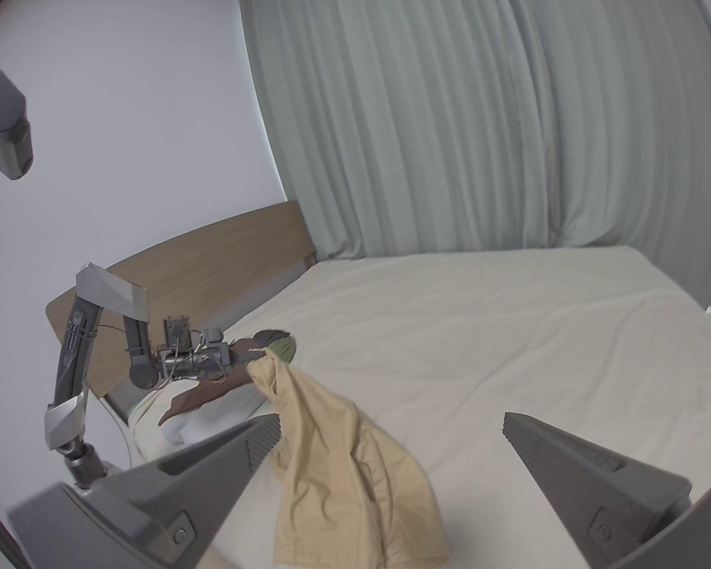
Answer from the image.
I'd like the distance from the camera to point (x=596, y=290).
Roughly 57.5 centimetres from the viewpoint.

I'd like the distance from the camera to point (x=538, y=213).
Roughly 95.6 centimetres from the viewpoint.

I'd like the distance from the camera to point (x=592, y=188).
Roughly 75.5 centimetres from the viewpoint.

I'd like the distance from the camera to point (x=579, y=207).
Roughly 84.0 centimetres from the viewpoint.

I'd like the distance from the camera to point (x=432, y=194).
Roughly 121.5 centimetres from the viewpoint.

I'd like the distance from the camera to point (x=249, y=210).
Roughly 141.4 centimetres from the viewpoint.

